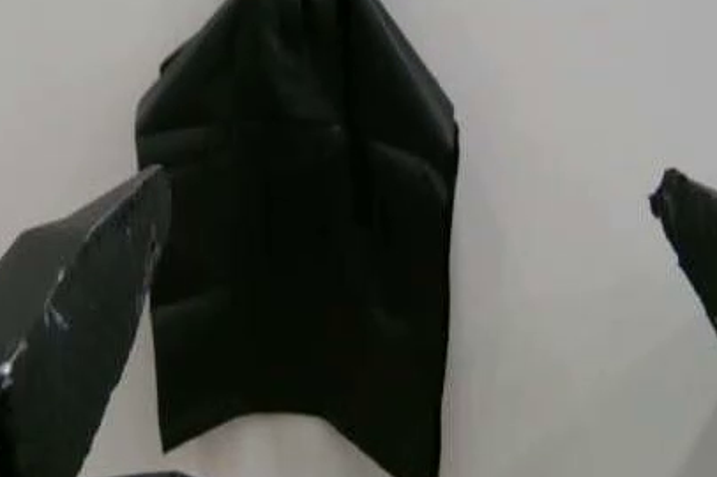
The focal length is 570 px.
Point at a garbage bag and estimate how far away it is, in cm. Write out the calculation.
Position in the image: (297, 122)
Opposite edges: (138, 149), (455, 168)
Span in the image = sqrt((455 - 138)^2 + (168 - 149)^2) = 318 px
Actual span ≈ 26.9 cm
Distance = focal length * actual span / span in the image = 570 * 26.9 / 318 = 48.2 cm
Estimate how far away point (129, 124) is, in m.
0.562
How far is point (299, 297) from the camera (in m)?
0.569
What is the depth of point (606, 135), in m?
0.527
